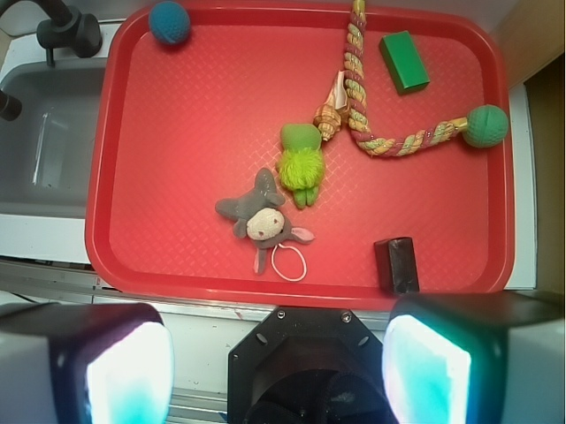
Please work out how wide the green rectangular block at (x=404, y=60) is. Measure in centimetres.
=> 3.6 cm
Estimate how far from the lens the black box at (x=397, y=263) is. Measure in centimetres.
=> 23.5 cm
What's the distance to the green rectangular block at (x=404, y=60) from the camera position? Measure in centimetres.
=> 29.1 cm
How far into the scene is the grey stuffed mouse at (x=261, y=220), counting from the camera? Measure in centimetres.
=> 25.3 cm
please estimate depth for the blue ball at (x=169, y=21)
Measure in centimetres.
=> 28.7 cm
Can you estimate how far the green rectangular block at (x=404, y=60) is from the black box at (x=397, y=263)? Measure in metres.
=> 0.211 m
